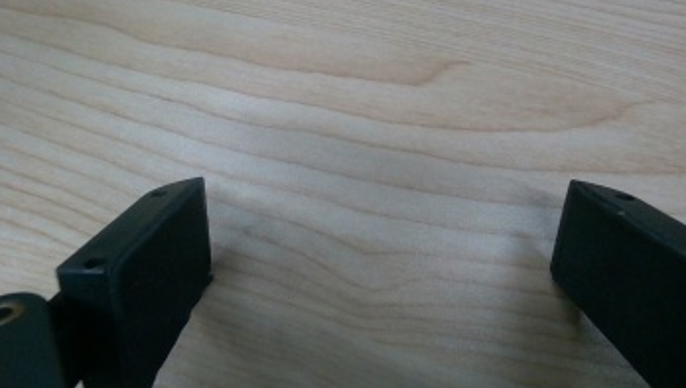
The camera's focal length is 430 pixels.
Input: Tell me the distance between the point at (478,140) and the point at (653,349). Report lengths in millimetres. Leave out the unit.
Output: 65
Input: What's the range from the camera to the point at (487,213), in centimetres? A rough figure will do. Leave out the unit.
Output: 11
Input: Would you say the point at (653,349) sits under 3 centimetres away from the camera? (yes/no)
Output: no
